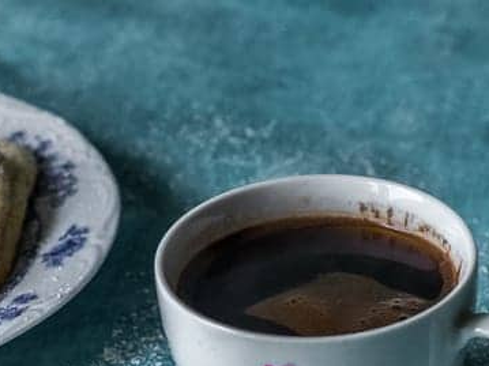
So how long's the black coffee? [m]
0.07m
From where this photo was taken, how far away is the black coffee? [m]
0.55m
